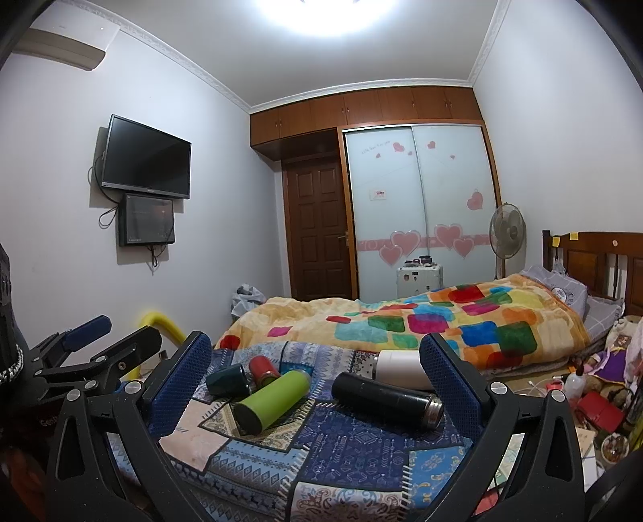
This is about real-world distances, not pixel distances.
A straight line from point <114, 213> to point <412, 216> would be 2.32 metres long.
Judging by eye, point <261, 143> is 2.49 metres from the camera.
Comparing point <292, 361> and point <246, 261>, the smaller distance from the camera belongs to point <292, 361>.
